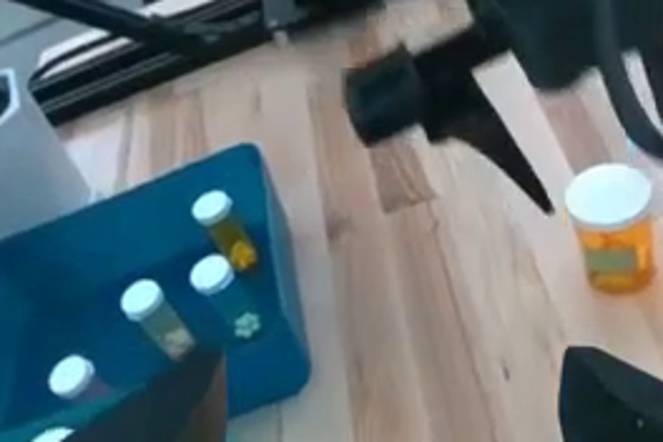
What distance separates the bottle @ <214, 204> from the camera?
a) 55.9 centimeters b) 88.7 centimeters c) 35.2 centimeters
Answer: a
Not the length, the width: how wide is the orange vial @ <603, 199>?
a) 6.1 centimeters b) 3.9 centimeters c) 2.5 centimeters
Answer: b
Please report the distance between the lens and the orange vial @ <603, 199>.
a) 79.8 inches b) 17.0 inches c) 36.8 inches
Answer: b
